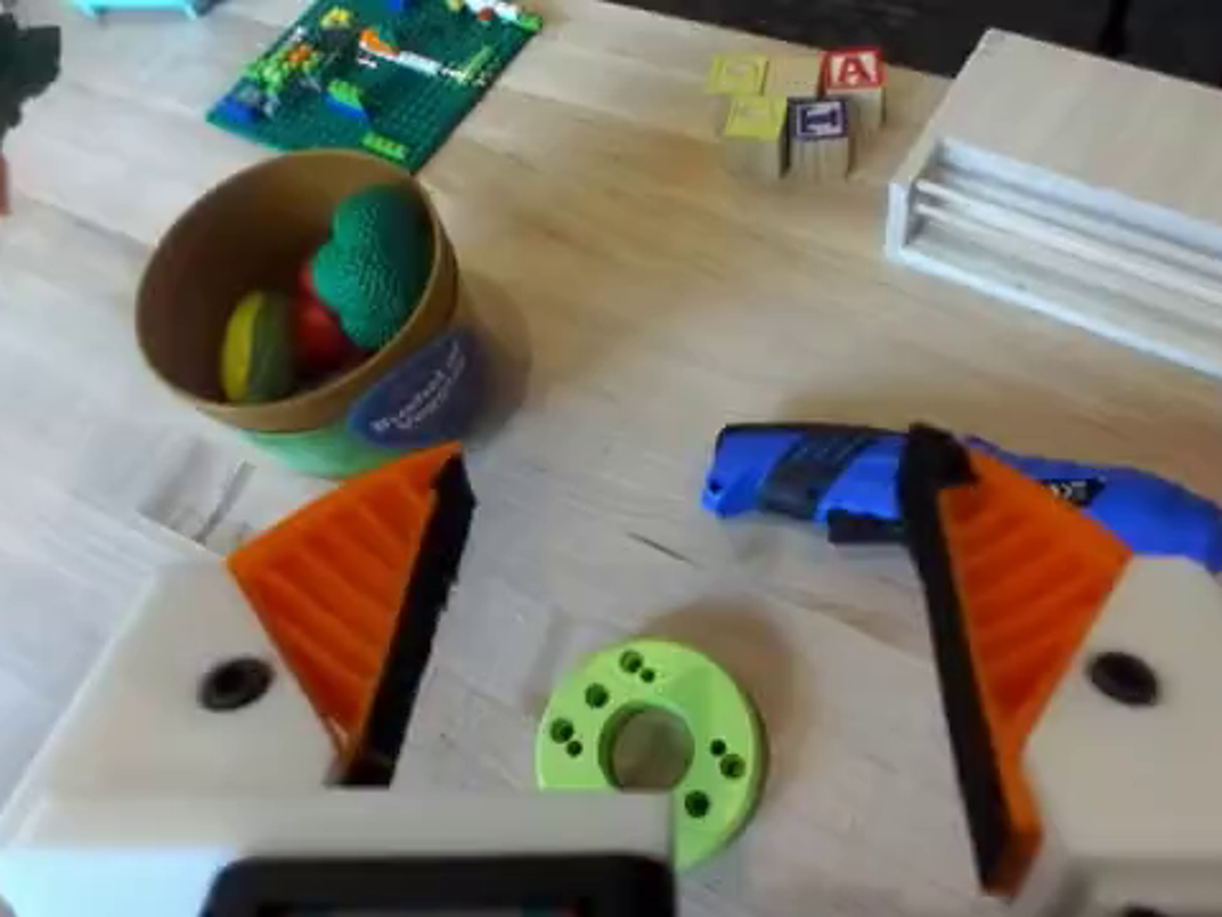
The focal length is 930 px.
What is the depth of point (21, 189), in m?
0.650
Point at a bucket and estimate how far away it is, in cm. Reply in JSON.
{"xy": [240, 243], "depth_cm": 45.9}
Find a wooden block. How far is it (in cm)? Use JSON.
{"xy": [754, 128], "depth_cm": 52.7}
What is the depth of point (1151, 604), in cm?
12.7
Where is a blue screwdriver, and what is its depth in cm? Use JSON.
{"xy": [810, 472], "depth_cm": 40.6}
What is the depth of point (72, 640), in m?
0.458
